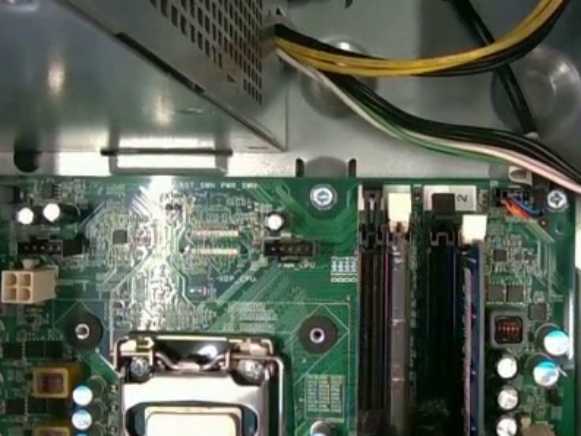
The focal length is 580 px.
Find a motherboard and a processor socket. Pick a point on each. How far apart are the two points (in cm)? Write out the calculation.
Motherboard: pixel (125, 346), depth ~ 17.9 cm
Processor socket: pixel (204, 398), depth ~ 17.7 cm
Offset across the image ~ 3.0 cm
Depth offset = 17.9 - 17.7 = 0.2 cm
Straight-line distance = sqrt(offset across the image**2 + depth offset**2) = sqrt(3.0**2 + 0.2**2) = 3.0 cm
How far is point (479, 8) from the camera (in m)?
0.19
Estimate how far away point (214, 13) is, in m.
0.11
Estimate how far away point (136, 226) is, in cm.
18.4
